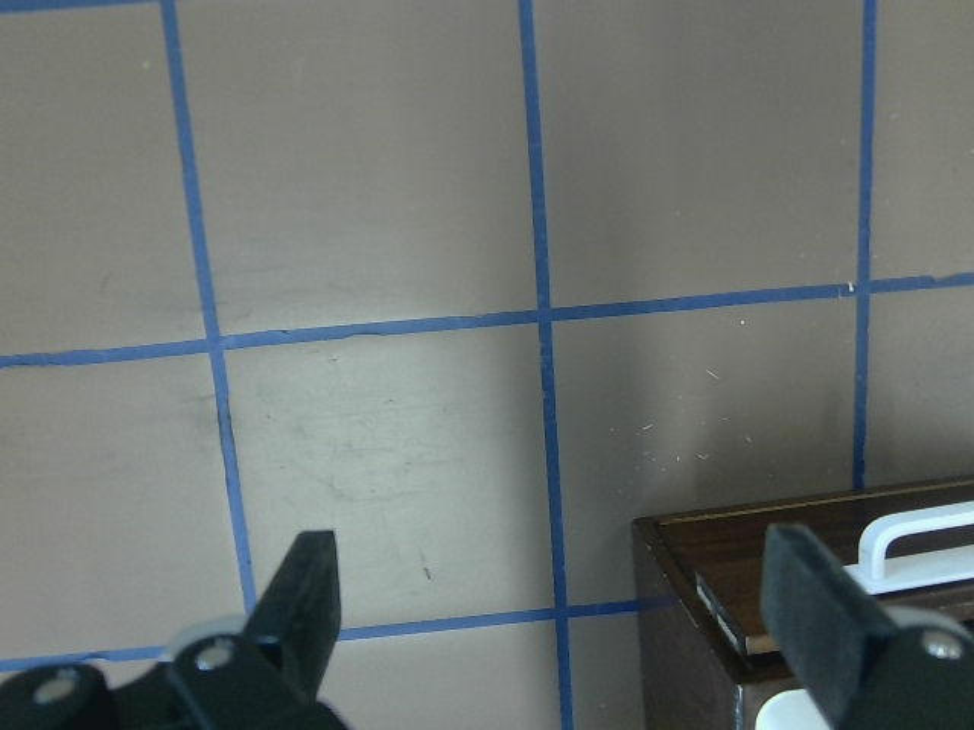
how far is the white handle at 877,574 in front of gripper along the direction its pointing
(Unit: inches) 9 in
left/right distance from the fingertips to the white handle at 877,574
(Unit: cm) 20 cm to the right
